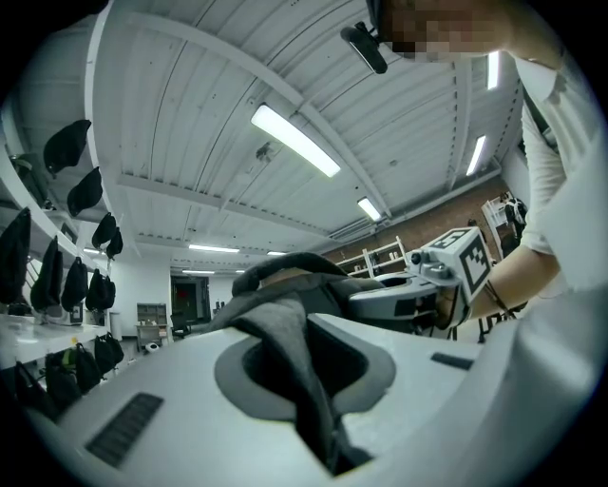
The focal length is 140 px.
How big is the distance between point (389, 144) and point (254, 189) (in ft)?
7.530

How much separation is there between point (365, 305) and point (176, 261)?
228.17 inches

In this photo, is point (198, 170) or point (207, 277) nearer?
point (198, 170)

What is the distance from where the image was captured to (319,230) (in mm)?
4253

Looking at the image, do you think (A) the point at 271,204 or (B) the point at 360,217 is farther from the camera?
(B) the point at 360,217

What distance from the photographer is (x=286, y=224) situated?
10.759 feet

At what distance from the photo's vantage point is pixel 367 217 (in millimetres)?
3905

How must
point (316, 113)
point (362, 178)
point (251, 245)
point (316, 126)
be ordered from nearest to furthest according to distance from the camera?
point (316, 113) → point (316, 126) → point (362, 178) → point (251, 245)

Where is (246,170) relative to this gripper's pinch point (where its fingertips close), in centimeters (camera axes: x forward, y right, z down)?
(142.2, -67.4, -91.9)

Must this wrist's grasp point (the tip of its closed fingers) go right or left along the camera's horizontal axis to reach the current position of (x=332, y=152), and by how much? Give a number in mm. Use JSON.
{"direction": "right", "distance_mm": 428}

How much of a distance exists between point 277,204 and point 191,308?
16.631ft

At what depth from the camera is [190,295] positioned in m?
4.366

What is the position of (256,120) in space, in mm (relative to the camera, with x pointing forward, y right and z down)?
(946, -388, -1030)

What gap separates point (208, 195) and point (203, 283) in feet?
13.827

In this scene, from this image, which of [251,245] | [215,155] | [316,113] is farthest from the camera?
[251,245]

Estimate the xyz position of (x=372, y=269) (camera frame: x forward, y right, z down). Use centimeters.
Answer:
(375.6, 197.8, 73.8)

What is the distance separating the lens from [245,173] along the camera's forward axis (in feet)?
5.113

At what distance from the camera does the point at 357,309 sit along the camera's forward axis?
0.505 ft

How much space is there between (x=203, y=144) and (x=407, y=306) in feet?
6.979

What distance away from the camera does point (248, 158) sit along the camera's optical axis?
5.449 feet

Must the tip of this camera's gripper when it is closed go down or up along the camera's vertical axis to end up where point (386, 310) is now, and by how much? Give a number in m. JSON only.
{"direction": "down", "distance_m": 0.024}

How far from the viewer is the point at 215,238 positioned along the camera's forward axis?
3380 mm

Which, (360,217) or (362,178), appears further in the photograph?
(360,217)

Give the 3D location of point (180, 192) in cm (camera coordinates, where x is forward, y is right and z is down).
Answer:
(171.6, -184.0, -77.2)

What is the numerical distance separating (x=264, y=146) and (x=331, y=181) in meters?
1.442

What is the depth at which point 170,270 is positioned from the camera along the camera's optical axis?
384.2 cm

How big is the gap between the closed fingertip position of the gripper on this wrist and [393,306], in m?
0.103
